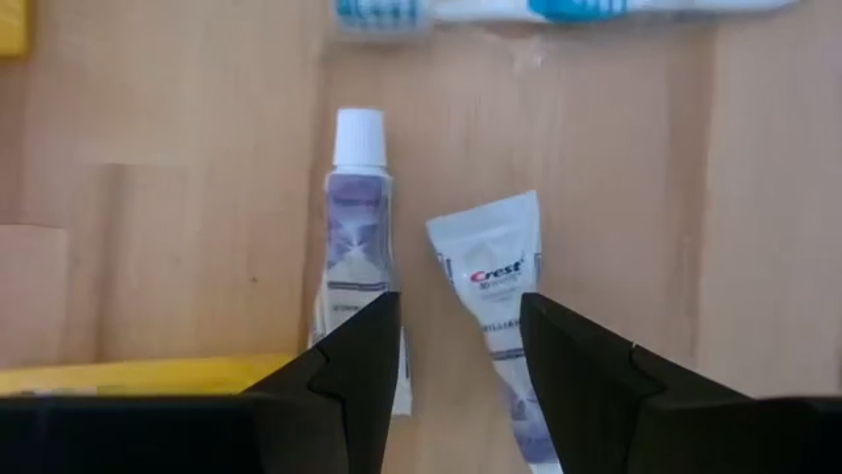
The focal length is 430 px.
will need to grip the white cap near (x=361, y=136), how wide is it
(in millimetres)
15 mm
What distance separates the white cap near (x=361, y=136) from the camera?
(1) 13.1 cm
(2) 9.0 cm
(1) 13.1 cm
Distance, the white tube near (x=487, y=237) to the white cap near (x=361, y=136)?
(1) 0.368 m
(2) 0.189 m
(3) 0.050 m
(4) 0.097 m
(3) 0.050 m
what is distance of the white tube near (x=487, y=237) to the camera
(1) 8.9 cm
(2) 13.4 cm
(2) 13.4 cm
